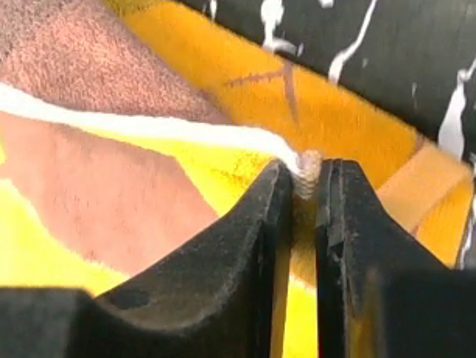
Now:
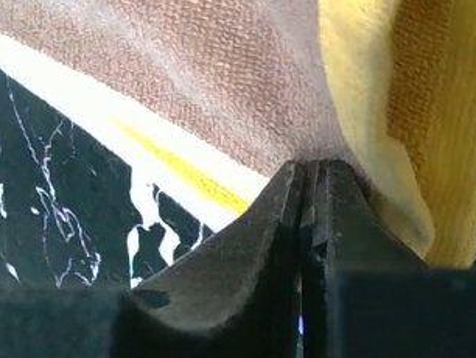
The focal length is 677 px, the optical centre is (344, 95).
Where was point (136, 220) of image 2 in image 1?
out of view
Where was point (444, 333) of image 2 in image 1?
on the gripper
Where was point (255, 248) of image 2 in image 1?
on the gripper
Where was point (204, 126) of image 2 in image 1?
hidden
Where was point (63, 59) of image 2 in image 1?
out of view
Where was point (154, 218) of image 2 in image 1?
out of view
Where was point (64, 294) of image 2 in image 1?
on the gripper
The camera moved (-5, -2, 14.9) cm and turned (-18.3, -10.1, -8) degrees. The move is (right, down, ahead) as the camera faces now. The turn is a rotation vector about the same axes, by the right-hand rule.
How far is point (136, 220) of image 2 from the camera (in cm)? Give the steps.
In image 1: out of view, so can't triangulate
Depth by eye ≈ 20.7 cm
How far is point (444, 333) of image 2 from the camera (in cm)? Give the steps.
In image 1: it moves with the camera, so can't triangulate
Depth by eye ≈ 3.3 cm
